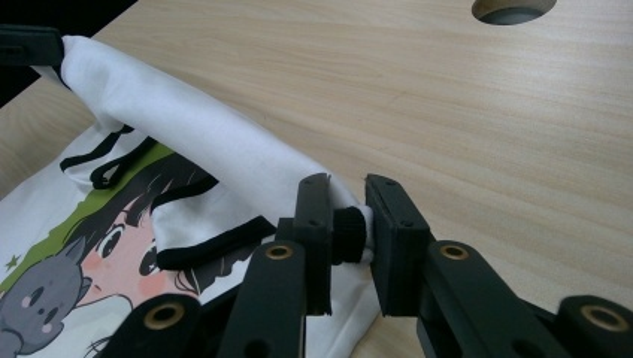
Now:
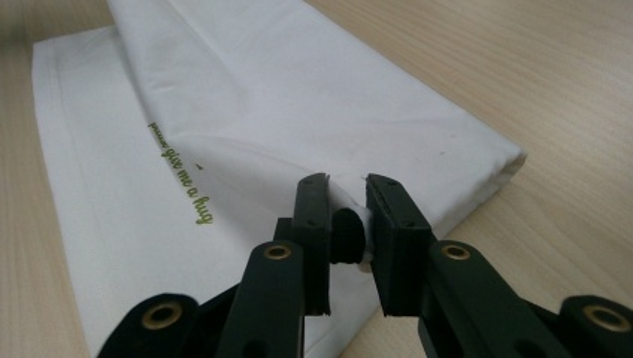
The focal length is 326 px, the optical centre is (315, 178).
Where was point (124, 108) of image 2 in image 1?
out of view
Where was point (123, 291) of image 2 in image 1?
out of view
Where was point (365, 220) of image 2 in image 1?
moved
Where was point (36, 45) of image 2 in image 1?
out of view
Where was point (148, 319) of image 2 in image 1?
on the gripper
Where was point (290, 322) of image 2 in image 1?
on the gripper
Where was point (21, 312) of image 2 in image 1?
out of view
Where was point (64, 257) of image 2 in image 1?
out of view
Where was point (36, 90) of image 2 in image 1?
out of view
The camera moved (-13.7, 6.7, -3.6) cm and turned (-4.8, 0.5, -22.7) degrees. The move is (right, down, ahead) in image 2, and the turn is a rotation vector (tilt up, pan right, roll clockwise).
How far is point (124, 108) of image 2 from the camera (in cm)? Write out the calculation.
Same point in image 1: out of view, so can't triangulate
Estimated depth ~ 23.2 cm
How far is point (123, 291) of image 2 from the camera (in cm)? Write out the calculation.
Same point in image 1: out of view, so can't triangulate
Estimated depth ~ 15.4 cm
